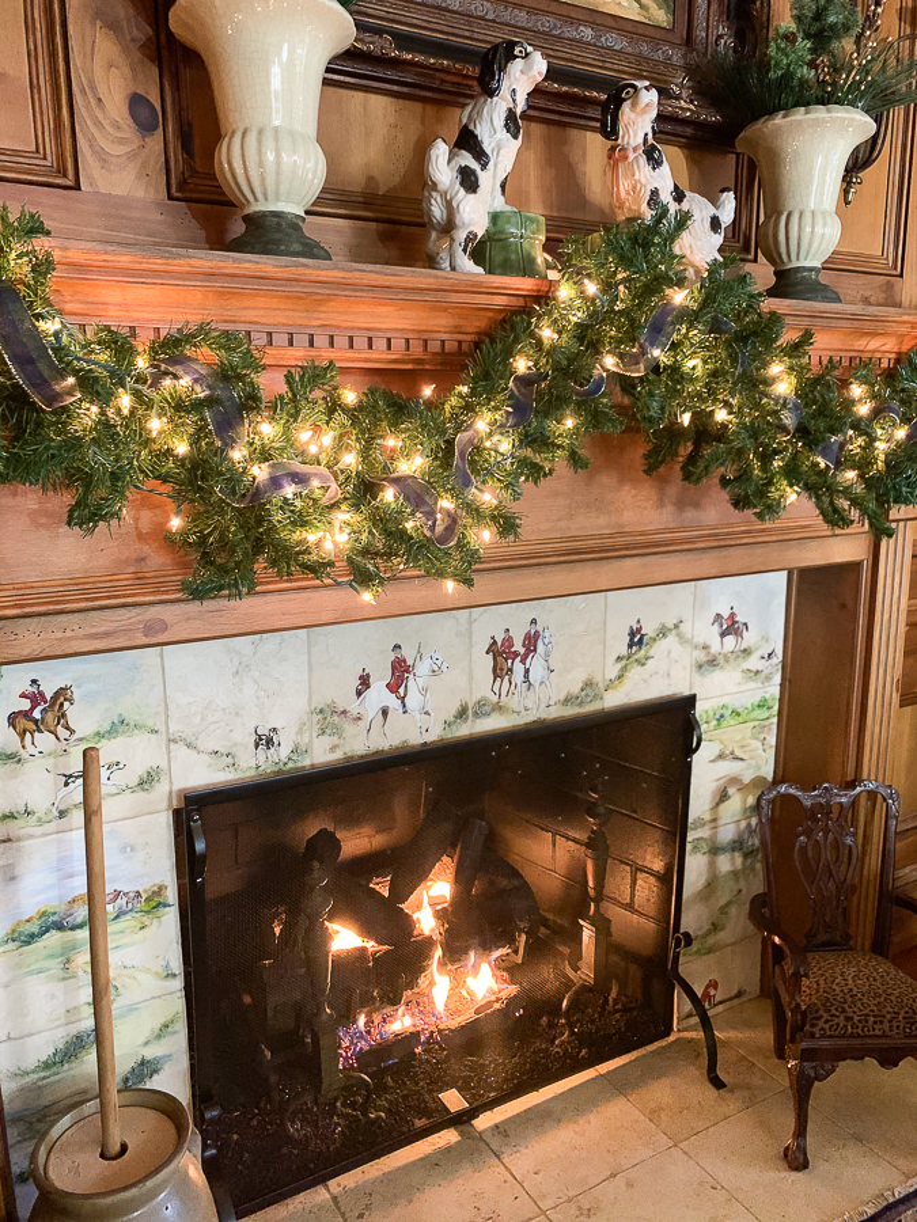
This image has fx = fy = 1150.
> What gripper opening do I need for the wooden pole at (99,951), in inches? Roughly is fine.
1 in.
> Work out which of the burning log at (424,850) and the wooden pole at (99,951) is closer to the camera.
The wooden pole.
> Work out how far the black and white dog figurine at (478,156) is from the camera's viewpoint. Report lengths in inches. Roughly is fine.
72 in.
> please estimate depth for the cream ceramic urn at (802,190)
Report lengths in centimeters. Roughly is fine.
210 cm.
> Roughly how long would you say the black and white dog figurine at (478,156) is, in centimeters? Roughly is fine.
38 cm.
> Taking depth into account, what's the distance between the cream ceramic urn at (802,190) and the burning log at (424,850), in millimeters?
1482 mm.
